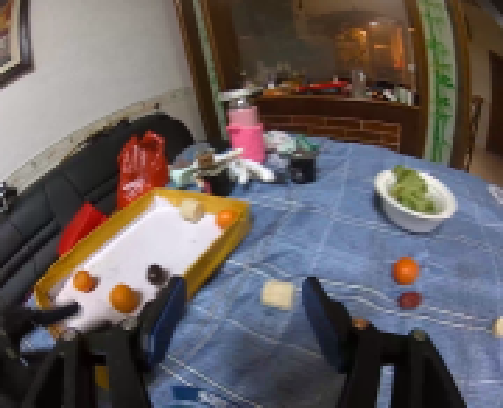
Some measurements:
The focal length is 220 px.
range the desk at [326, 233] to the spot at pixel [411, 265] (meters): 0.132
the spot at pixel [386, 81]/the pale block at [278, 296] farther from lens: spot at pixel [386, 81]
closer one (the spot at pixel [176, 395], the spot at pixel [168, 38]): spot at pixel [176, 395]
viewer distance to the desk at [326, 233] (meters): 0.304
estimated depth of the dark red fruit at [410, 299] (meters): 0.182
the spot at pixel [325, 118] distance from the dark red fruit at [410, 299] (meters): 1.050
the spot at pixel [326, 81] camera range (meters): 1.126
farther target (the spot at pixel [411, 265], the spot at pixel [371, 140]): spot at pixel [371, 140]
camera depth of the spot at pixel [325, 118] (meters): 1.052
